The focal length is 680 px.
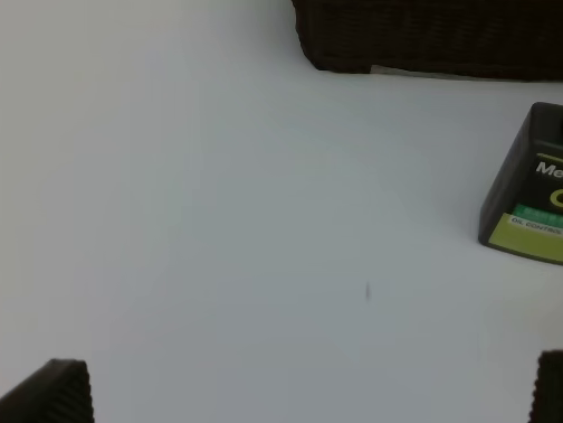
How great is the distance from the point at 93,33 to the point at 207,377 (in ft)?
1.10

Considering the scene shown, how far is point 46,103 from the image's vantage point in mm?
531

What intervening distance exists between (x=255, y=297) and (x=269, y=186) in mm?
94

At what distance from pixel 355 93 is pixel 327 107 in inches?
1.18

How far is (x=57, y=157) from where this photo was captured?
496 mm

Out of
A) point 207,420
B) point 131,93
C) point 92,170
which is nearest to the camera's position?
point 207,420

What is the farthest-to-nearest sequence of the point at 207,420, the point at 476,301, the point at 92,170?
the point at 92,170 → the point at 476,301 → the point at 207,420

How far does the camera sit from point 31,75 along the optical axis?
21.65 inches

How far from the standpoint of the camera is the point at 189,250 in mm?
452

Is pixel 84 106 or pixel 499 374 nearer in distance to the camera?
pixel 499 374

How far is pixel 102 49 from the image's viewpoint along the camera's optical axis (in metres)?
0.57

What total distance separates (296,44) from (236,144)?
133mm

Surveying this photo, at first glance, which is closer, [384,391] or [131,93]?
[384,391]

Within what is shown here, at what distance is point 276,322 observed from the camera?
42.1cm

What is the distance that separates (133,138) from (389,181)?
0.638 ft

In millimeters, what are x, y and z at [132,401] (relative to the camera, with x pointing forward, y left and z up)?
(384, 83, -106)

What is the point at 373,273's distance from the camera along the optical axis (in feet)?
1.47

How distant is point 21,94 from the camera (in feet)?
1.76

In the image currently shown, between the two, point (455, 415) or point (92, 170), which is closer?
point (455, 415)

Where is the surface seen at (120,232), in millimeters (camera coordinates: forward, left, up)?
(457, 108, -14)

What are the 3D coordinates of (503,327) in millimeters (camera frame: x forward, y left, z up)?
(429, -139, -73)

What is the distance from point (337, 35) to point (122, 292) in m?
0.25

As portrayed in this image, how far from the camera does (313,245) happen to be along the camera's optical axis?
46.0 centimetres
